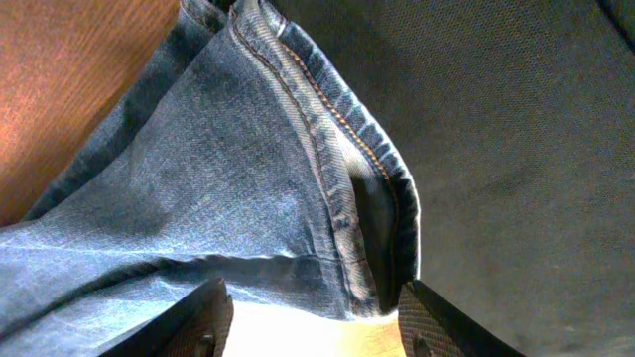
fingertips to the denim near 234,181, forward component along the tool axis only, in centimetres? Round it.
Roughly 5 centimetres ahead of the tips.

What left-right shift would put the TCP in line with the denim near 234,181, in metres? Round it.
Maybe 0.03 metres left.

